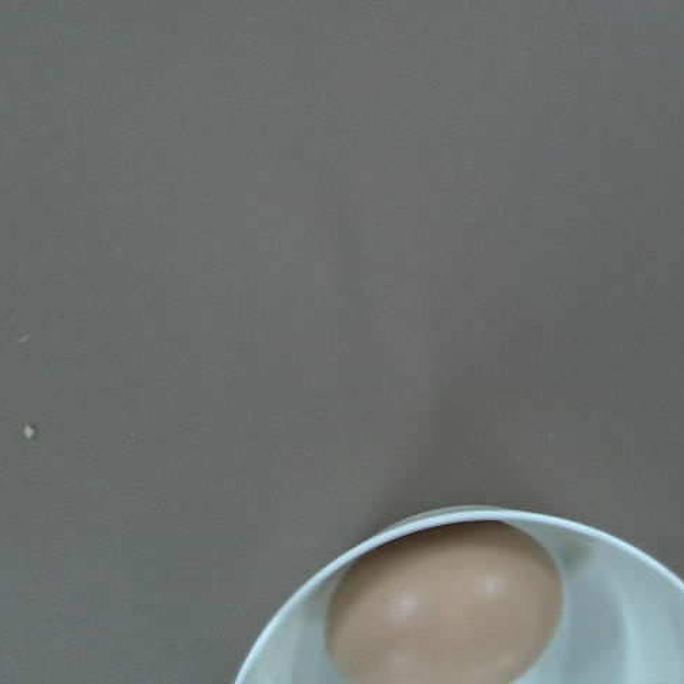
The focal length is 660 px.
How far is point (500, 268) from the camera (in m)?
0.187
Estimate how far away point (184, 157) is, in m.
0.185
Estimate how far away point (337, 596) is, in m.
0.162
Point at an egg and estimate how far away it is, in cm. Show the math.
Location: (452, 604)
Endpoints: (331, 602), (562, 602)
Span in the image = 562 - 331 = 231 px
Actual span ≈ 5.7 cm
Distance = focal length · actual span / span in the image = 660 · 5.7 / 231 = 16.3 cm
